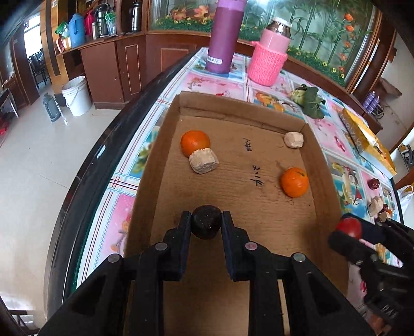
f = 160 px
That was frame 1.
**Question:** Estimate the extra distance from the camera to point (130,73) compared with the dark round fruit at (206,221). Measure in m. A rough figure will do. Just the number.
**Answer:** 0.93

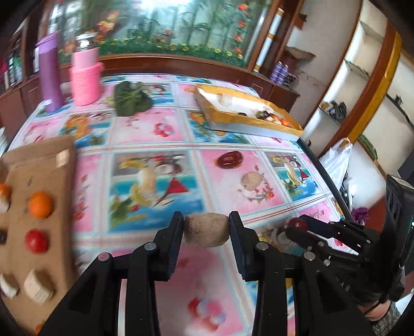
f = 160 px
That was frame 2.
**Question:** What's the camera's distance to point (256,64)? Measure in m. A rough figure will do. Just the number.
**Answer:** 1.24

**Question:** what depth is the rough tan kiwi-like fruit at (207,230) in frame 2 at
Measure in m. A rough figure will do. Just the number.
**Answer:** 0.11

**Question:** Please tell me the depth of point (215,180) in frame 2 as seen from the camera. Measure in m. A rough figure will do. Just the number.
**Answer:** 0.24

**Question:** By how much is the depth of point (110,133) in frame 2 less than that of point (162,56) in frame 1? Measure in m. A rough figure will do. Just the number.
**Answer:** 0.73

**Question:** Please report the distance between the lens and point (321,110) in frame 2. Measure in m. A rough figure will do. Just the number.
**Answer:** 0.97

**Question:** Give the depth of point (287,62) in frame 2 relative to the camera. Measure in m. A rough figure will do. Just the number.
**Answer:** 1.11

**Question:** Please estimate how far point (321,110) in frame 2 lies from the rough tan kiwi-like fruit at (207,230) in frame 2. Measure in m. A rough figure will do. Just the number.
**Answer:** 1.40

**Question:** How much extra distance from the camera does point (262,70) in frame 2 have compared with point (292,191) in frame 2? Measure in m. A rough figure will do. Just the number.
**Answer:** 1.03

